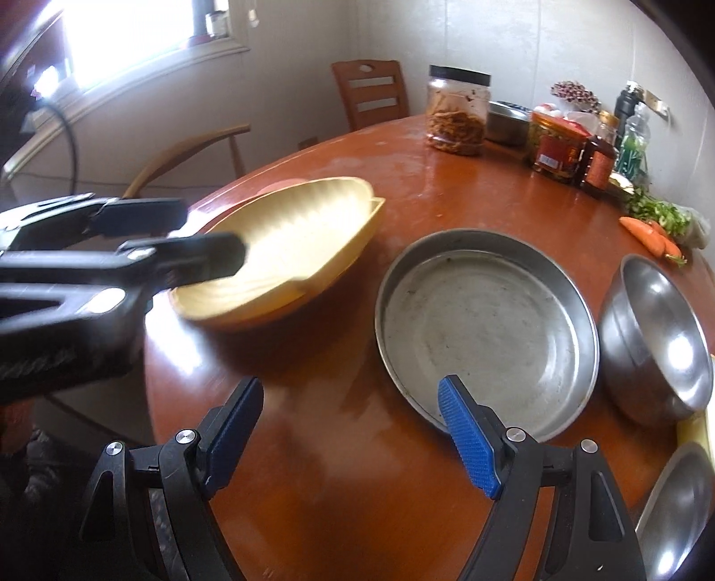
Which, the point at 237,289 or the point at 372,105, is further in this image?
the point at 372,105

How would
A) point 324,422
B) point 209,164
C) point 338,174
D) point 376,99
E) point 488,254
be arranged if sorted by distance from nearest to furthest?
point 324,422 < point 488,254 < point 338,174 < point 209,164 < point 376,99

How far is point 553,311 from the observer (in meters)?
0.150

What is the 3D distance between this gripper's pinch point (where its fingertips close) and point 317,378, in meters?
0.025

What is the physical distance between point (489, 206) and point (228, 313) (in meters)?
0.265

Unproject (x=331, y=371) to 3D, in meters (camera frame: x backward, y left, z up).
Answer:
(-0.147, 0.011, -0.036)

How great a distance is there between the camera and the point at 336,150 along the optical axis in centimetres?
36.0

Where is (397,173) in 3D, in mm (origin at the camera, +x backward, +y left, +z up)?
(-299, -54, 157)

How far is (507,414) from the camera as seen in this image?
0.118m

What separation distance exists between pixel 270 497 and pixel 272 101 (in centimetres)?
121.8

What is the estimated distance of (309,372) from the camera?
147mm

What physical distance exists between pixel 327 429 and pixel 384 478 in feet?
0.122

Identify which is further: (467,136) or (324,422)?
(467,136)

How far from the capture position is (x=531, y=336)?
5.73 inches

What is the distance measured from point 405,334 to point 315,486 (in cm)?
9.3

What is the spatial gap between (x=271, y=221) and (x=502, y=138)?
1.515 feet

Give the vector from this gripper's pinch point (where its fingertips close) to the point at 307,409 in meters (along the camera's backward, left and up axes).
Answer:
(-0.005, 0.024, -0.017)

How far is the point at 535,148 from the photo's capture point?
1.023 ft

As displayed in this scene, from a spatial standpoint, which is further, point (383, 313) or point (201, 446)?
point (383, 313)

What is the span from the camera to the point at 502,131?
379mm

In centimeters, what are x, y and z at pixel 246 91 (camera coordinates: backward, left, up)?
(-74.6, 39.8, 80.3)

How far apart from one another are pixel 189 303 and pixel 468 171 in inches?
13.59

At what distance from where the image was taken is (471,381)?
0.135 meters

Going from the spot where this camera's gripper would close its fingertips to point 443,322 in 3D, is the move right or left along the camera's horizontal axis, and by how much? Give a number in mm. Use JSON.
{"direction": "right", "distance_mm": 52}

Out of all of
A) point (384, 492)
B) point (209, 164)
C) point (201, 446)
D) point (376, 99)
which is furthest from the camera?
point (376, 99)

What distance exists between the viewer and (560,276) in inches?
5.87

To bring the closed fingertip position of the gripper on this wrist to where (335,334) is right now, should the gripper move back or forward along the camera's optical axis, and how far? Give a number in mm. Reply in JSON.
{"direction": "forward", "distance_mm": 33}
